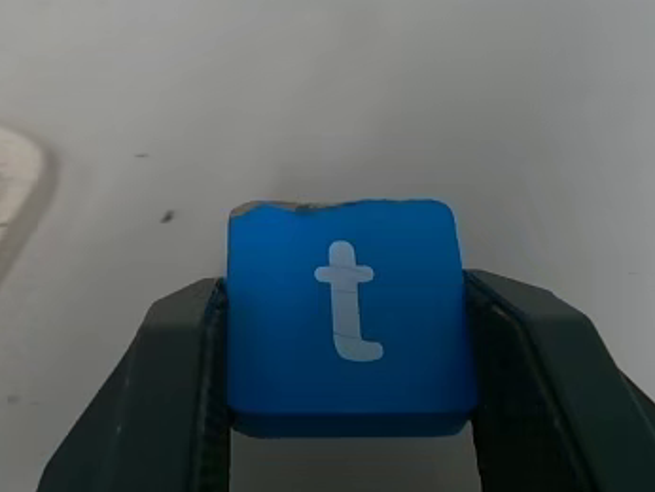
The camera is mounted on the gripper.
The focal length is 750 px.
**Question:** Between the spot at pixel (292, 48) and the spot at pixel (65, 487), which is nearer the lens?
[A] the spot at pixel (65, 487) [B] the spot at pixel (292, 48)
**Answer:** A

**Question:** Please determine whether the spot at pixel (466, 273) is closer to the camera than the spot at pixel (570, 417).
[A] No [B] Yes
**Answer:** A

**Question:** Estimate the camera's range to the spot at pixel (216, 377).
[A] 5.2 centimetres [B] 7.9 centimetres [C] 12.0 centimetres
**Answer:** B

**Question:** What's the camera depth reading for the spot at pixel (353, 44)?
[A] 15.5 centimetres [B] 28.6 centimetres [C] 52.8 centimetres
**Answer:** A

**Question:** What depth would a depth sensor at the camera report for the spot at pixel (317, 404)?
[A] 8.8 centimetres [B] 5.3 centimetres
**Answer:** A

